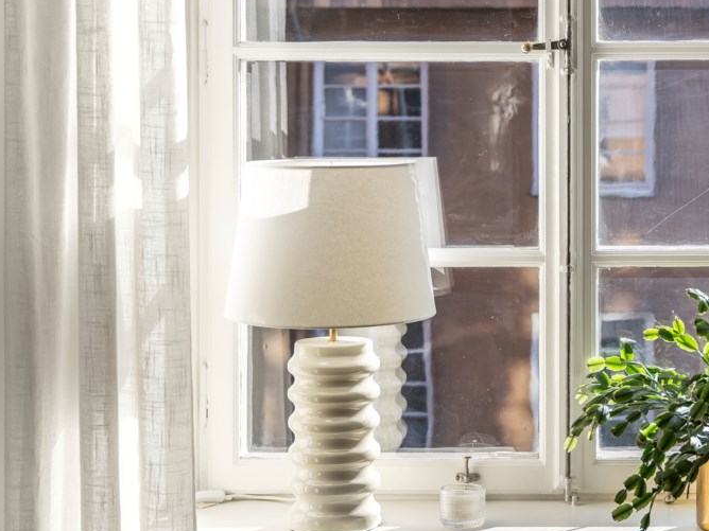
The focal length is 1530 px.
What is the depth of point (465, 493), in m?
2.71
